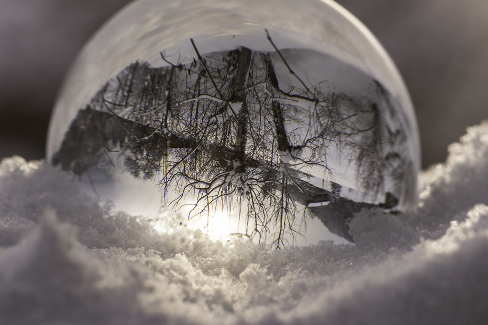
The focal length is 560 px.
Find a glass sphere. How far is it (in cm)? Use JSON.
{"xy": [239, 111], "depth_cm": 11.4}
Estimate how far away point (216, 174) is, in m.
0.113
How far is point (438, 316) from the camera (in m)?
0.077
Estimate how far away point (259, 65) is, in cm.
11.7
